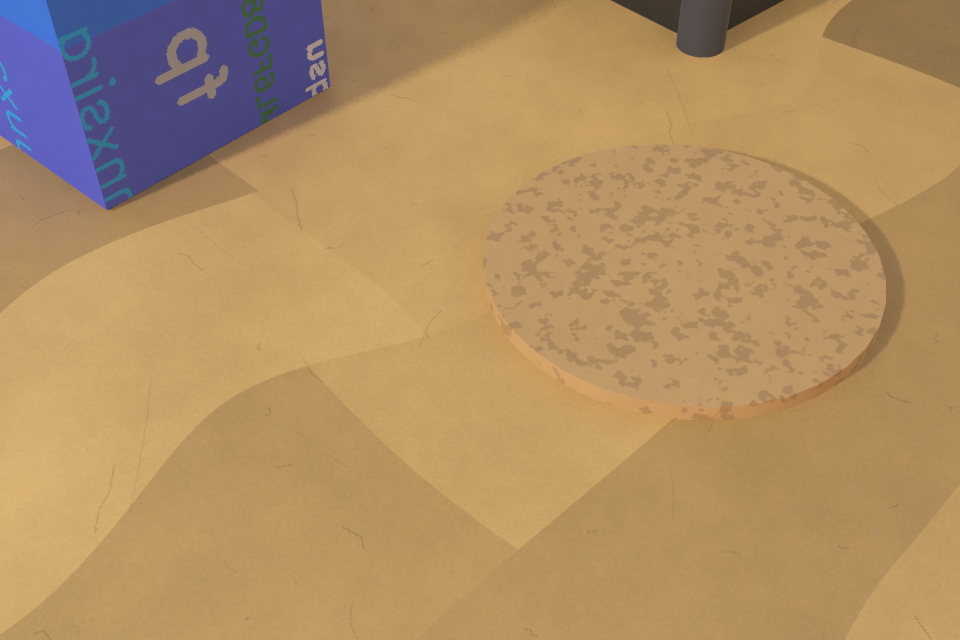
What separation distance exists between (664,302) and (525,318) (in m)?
0.031

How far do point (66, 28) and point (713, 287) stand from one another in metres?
0.151

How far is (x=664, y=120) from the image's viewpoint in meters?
0.307

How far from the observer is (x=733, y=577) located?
8.02 inches

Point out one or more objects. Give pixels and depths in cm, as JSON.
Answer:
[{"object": "coaster", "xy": [684, 282], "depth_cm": 25.4}]

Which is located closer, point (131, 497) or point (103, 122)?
point (131, 497)

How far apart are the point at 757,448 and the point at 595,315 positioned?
0.148 feet

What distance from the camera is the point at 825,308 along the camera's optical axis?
0.248 m

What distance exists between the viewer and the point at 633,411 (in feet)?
0.761

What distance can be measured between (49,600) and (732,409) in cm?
13.2

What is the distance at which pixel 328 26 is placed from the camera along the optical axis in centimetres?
34.4

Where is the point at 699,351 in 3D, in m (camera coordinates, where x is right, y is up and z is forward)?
(0.046, -0.007, 0.239)

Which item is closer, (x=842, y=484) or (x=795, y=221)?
(x=842, y=484)

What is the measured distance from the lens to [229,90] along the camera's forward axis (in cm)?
29.1

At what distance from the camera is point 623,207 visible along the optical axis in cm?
27.3

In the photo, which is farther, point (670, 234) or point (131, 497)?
point (670, 234)

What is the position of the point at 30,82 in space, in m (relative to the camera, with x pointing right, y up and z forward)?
(-0.105, 0.056, 0.269)

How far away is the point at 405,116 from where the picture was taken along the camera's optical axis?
309 millimetres
